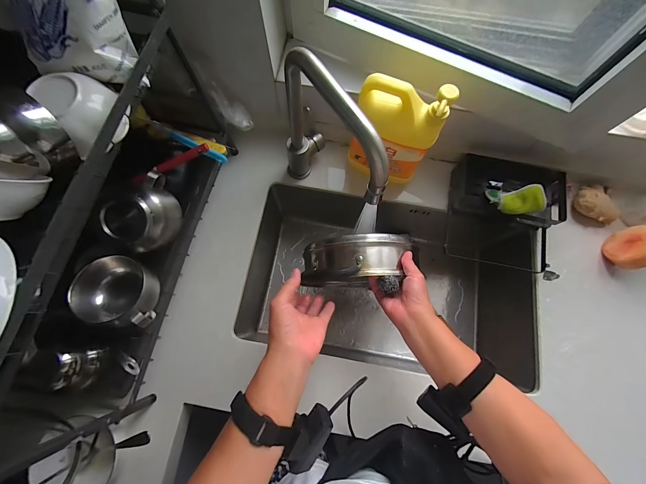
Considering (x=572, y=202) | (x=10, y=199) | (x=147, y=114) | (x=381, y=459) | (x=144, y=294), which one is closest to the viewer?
(x=10, y=199)

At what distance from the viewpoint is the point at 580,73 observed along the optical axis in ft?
1.70

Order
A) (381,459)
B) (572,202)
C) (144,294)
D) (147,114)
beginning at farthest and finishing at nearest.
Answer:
(572,202)
(147,114)
(144,294)
(381,459)

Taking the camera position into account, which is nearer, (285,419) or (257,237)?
(285,419)

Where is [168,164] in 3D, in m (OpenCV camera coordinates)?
(-0.279, -0.140, 0.497)

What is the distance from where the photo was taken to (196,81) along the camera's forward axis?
44.5 centimetres

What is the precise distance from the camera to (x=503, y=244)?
743 millimetres

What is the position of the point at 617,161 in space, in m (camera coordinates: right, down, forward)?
(0.593, -0.163, 0.552)

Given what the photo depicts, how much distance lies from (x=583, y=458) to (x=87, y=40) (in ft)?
2.19

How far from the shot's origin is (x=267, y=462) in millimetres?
291

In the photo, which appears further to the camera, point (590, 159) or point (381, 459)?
point (590, 159)

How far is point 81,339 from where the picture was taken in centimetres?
44.5

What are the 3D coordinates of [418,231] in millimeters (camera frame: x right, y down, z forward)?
(282, -32, 809)

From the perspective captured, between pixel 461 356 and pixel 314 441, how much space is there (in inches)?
8.17

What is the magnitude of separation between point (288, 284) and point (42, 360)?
0.39 metres

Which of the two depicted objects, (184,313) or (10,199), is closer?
(10,199)

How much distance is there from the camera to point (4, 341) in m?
0.23

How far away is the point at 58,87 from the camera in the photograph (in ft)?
0.92

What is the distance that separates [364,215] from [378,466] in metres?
0.37

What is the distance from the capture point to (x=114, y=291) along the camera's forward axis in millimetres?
461

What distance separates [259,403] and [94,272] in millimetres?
356

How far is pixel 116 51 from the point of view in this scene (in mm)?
310

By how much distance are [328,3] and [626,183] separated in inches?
27.58
